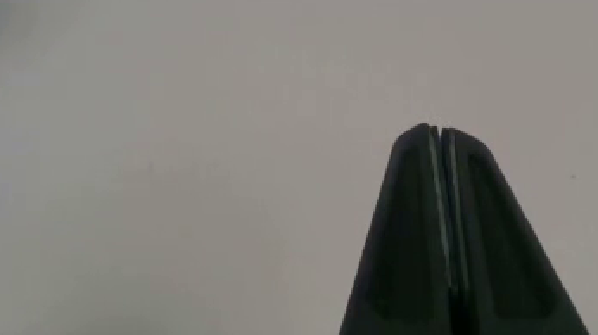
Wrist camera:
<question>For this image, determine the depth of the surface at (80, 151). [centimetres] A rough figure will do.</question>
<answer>Roughly 46 cm.</answer>
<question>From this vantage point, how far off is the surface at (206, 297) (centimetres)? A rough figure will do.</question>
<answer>Maybe 36 cm.</answer>
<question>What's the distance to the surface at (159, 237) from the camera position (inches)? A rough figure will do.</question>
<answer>About 16 in.</answer>
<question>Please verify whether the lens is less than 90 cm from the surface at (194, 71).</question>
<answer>yes</answer>
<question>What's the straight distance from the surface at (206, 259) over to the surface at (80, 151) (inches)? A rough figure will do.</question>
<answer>6 in</answer>
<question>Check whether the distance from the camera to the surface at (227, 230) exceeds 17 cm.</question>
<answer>yes</answer>
